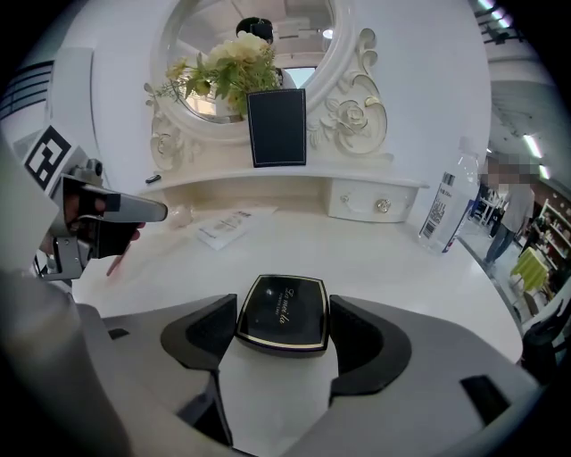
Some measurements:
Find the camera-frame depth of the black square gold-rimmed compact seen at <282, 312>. approximately 0.089 m
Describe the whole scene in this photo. A wide-angle view shows a white vanity table with a round, ornate mirror, some flowers and a small drawer. Gripper jaws in front are around a black case with a gold rim, and another hand-held gripper is at the left. A clear bottle stands on the right of the table, and a person is in the room beyond it.
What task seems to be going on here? The gripper seems to be picking up or placing a small black case at the vanity table.
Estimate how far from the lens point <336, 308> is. approximately 0.078 m
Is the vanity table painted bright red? No, it's white.
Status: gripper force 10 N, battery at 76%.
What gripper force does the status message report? The reported gripper force is 10 N.
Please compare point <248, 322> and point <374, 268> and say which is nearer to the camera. point <248, 322>
